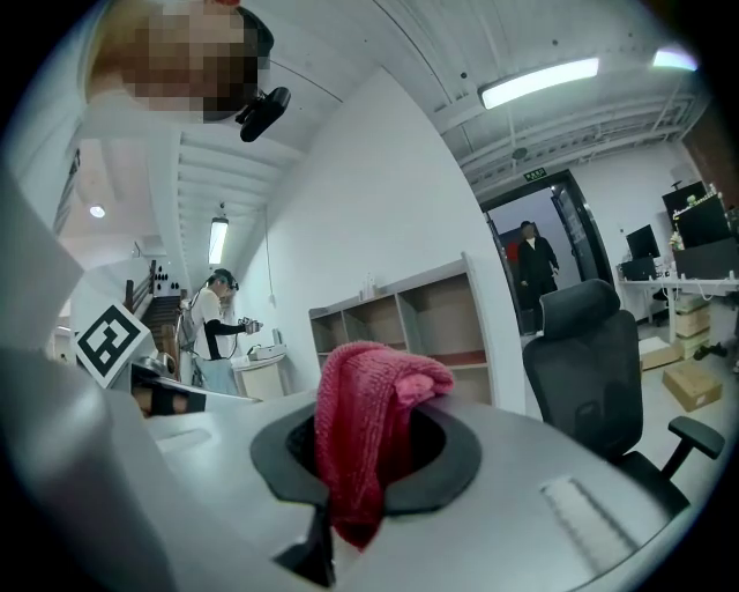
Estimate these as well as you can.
Question: Range to the shelf at (418,320) in centimeters? Answer in a sentence.
Answer: The camera depth at the shelf at (418,320) is 68.5 centimetres.

Question: What depth would a depth sensor at the camera report for the spot at pixel (225,245) in centimeters? Answer in a sentence.
Answer: The distance from the camera to the spot at pixel (225,245) is 239.6 centimetres.

Question: In the actual world, the shelf at (418,320) is how far from the spot at pixel (378,200) in centimeters? Answer in a sentence.
Answer: Measured point to point, the shelf at (418,320) and the spot at pixel (378,200) are 60.9 centimetres apart.

Question: What distance separates the spot at pixel (255,267) from the camera in centimeters? Answer in a sentence.
Answer: The spot at pixel (255,267) appears at a camera distance of 219.4 centimetres.

